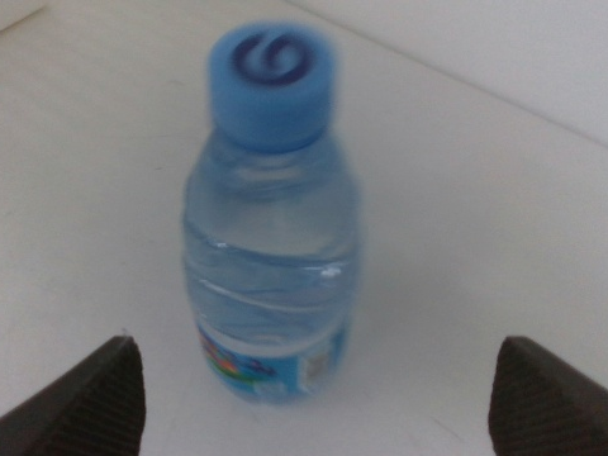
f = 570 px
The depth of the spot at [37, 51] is 15.1 in.
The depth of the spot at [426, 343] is 10.8 in.
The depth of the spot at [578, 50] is 12.7 in.
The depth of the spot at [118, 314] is 10.7 in.
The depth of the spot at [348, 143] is 13.8 in.
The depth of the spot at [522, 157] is 13.7 in.
